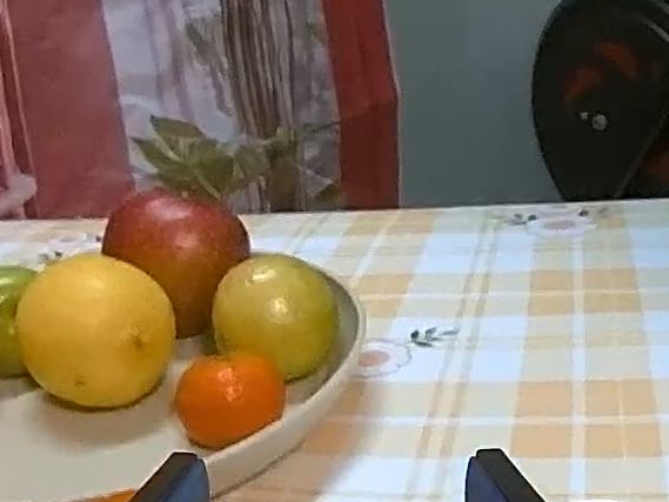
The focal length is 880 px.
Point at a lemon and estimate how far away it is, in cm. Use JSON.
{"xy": [93, 320], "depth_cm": 29.6}
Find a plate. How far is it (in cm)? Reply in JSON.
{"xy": [34, 452], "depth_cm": 29.7}
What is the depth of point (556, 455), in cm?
26.6
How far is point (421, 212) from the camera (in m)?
0.506
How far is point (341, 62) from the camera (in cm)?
107.6
